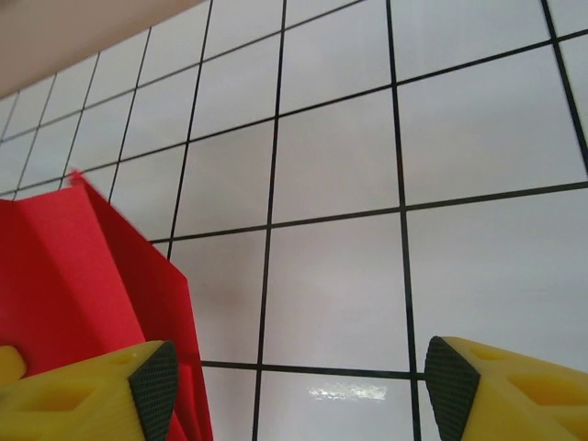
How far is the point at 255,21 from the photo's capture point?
369mm

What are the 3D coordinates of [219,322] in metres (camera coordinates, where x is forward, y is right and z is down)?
(0.269, -0.055, 0.073)

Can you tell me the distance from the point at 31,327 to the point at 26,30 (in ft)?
1.695

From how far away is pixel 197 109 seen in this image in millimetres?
364

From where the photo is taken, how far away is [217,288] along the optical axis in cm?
28.0

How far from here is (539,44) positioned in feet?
0.756

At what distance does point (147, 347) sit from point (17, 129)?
627mm

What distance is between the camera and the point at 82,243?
156mm

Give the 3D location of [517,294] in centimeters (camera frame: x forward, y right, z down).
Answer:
(19.0, 11.9, 3.7)

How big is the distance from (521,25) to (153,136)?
1.099 feet

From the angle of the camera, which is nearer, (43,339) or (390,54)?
(43,339)

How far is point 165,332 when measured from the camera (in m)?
0.172

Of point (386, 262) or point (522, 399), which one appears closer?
point (522, 399)

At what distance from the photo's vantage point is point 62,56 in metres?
0.533

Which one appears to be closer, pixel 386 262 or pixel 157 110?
pixel 386 262

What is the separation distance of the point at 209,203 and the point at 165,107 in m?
0.149

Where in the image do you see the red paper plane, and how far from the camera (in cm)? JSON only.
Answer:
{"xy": [83, 276], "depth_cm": 15.9}

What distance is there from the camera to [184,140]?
0.358 meters
